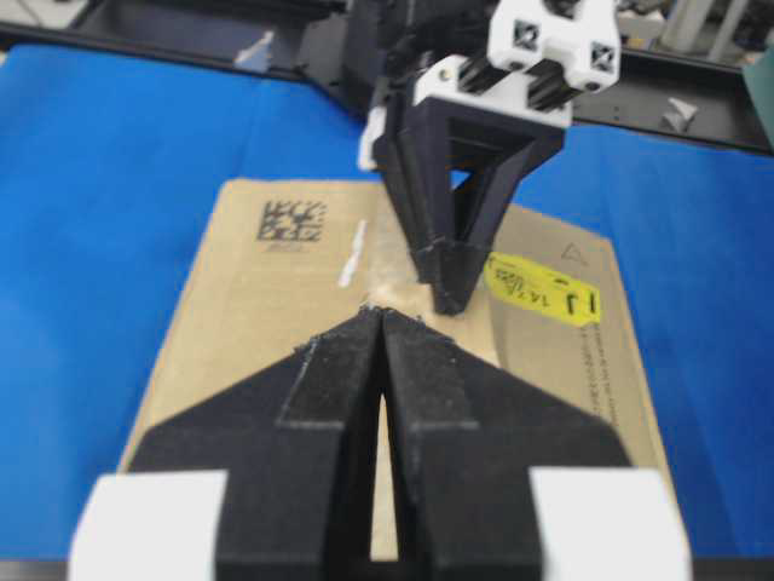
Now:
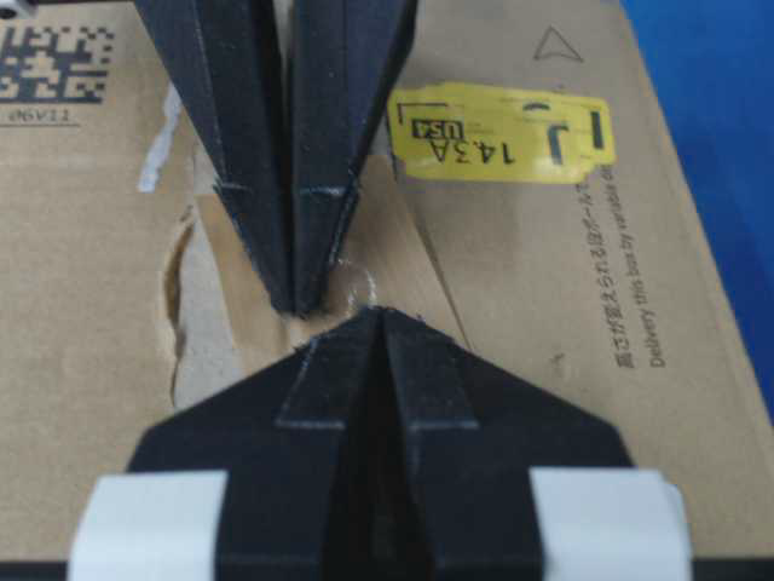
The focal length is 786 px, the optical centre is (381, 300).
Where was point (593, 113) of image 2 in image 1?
[591, 293]
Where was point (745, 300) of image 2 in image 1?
[686, 448]
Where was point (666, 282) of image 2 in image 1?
[625, 385]
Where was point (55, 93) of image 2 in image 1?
[293, 236]
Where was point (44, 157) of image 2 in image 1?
[286, 263]
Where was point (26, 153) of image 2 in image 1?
[276, 259]
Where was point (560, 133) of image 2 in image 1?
[573, 299]
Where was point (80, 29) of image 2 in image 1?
[307, 203]
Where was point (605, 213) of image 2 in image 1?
[594, 345]
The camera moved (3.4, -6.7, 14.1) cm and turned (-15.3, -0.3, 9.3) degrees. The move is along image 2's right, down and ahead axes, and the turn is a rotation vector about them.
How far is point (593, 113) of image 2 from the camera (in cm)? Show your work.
In image 1: (591, 293)
Lens distortion: small
Without the rotation = (591, 293) rotated by (15.3, 0.3, -9.3) degrees = (583, 42)
Disparity in y = 42 - 113 = -71 px
Pixels from centre = 42 - 300 = -258 px
Depth = (focal length * move down - pixels from centre * move ahead) / disparity = (786 * (-6.7) - (-258) * 14.1) / (-71) = (-5266.2 - (-3637.8)) / (-71) = -1628.4 / (-71) = 22.9 cm
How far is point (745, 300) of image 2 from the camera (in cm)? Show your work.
In image 1: (686, 448)
Lens distortion: small
Without the rotation = (686, 448) rotated by (15.3, 0.3, -9.3) degrees = (692, 186)
Disparity in y = 186 - 300 = -114 px
Pixels from centre = 186 - 300 = -114 px
Depth = (focal length * move down - pixels from centre * move ahead) / disparity = (786 * (-6.7) - (-114) * 14.1) / (-114) = (-5266.2 - (-1607.4)) / (-114) = -3658.8 / (-114) = 32.1 cm
